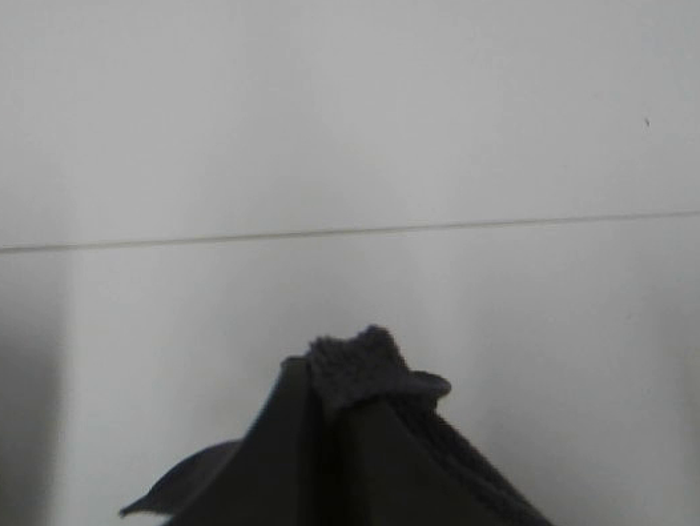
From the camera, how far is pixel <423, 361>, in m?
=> I'd estimate 0.502 meters.
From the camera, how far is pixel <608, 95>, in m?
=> I'd estimate 0.644 meters.
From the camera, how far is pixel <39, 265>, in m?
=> I'd estimate 0.473 meters.
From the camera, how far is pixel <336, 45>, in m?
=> I'd estimate 0.605 meters.
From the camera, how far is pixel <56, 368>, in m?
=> I'd estimate 0.448 meters.
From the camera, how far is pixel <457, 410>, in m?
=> I'd estimate 0.492 meters.
